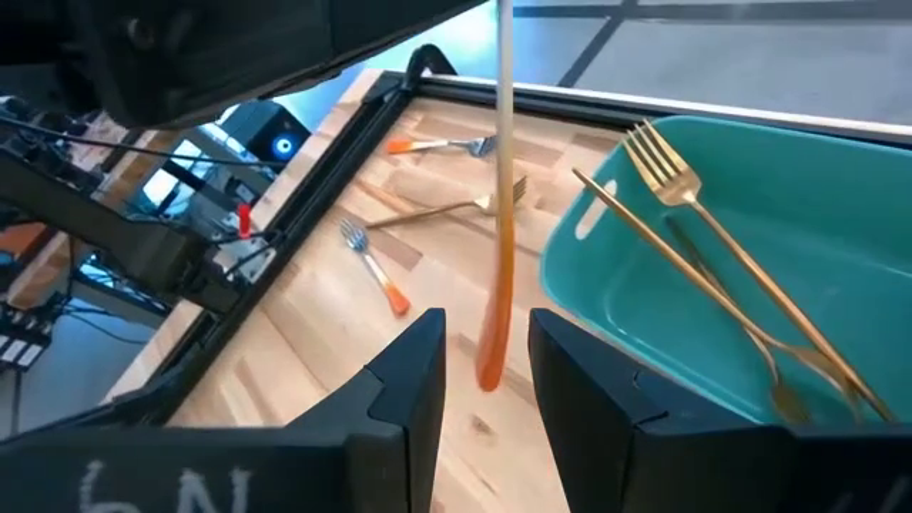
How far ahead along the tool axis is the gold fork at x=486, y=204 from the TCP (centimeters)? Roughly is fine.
35 cm
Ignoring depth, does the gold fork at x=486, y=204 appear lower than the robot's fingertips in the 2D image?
no
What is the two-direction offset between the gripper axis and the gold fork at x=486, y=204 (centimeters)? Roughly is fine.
2 cm right, 6 cm down
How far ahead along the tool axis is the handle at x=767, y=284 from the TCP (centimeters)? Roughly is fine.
14 cm
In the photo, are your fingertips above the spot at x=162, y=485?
yes
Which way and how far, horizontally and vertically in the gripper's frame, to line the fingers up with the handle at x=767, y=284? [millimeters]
165 mm right, 50 mm down
